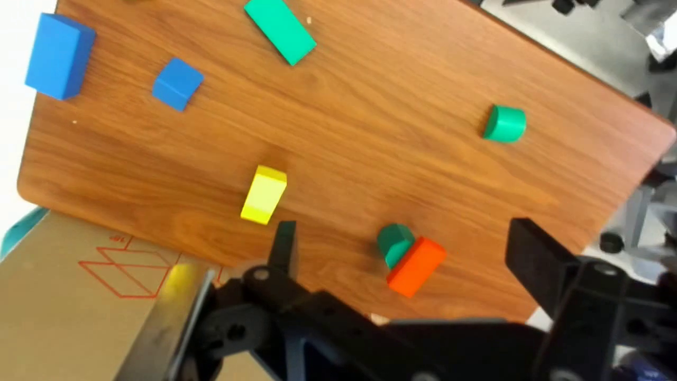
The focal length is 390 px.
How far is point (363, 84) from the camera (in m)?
0.35
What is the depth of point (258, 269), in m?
0.12
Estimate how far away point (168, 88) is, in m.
0.32
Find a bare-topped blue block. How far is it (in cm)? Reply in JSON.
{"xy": [60, 56], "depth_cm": 29.6}
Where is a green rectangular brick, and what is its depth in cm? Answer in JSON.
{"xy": [280, 31], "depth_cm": 31.9}
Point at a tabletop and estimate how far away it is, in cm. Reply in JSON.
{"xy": [369, 137], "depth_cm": 37.4}
